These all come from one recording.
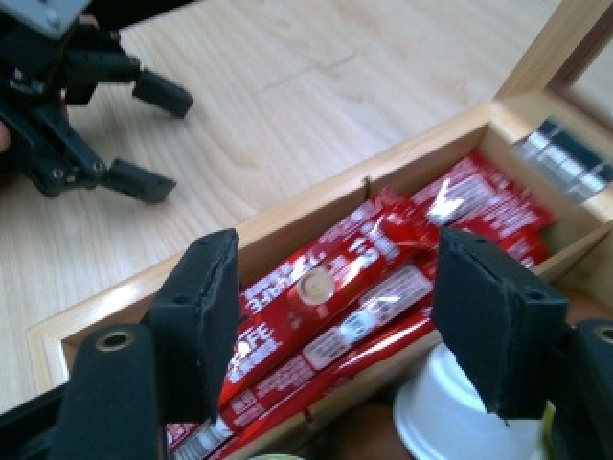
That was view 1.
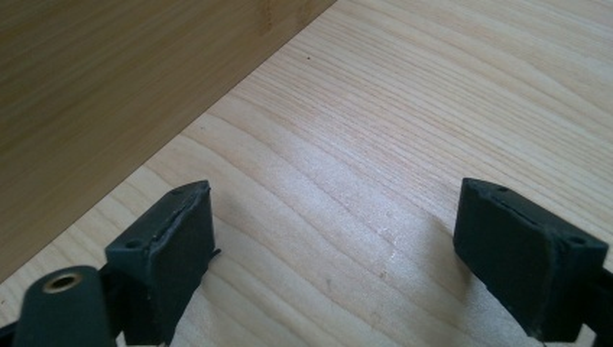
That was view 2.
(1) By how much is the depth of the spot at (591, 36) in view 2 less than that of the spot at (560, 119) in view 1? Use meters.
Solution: 0.033
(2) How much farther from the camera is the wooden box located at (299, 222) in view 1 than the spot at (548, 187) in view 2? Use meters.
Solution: 0.066
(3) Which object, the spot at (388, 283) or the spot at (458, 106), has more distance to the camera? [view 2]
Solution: spot at (458, 106)
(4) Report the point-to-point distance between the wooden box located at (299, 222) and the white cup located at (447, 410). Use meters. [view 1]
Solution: 0.089
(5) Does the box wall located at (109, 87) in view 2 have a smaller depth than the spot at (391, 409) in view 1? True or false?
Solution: True.
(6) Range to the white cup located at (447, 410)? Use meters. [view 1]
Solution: 0.137
